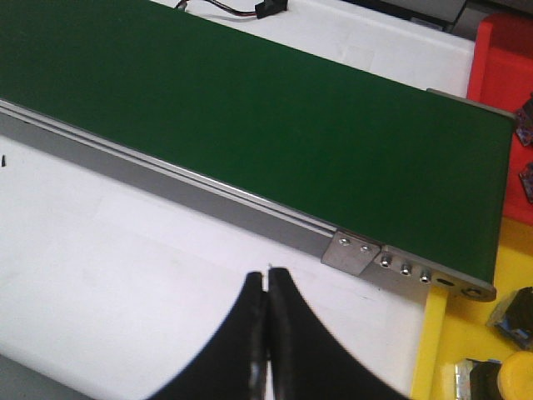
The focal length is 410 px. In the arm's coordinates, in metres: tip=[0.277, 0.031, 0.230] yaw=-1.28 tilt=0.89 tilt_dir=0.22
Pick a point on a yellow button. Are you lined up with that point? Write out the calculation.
Yellow button: pixel (515, 377)
Spot straight below the gripper: (252, 382)
Gap right in the image ≈ 0.154 m
Gap up in the image ≈ -0.005 m
Image right, in the arm's axes = (cos(yaw), sin(yaw)) = (cos(-1.28), sin(-1.28)) = (0.287, -0.958)
Image up, in the arm's axes = (-sin(yaw), cos(yaw)) = (0.958, 0.287)
Move = gap right × image right + gap up × image up = 0.154 × (0.287, -0.958) + (-0.005) × (0.958, 0.287) = (0.039, -0.149) m
Goal = tip + move = (0.277, 0.031) + (0.039, -0.149) = (0.316, -0.118) m
Length of the move = √(0.039² + (-0.149)²) = 0.154 m
Lined up (within 0.02 m)? 0.154 ≥ 0.02, so no
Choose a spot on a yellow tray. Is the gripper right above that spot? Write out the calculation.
Yellow tray: pixel (455, 333)
Spot straight below the gripper: (252, 382)
Gap right in the image ≈ 0.163 m
Gap up in the image ≈ 0.034 m
Image right, in the arm's axes = (cos(yaw), sin(yaw)) = (cos(-1.28), sin(-1.28)) = (0.287, -0.958)
Image up, in the arm's axes = (-sin(yaw), cos(yaw)) = (0.958, 0.287)
Move = gap right × image right + gap up × image up = 0.163 × (0.287, -0.958) + 0.034 × (0.958, 0.287) = (0.079, -0.146) m
Goal = tip + move = (0.277, 0.031) + (0.079, -0.146) = (0.356, -0.115) m
Length of the move = √(0.079² + (-0.146)²) = 0.166 m
Lined up (within 0.02 m)? 0.166 ≥ 0.02, so no
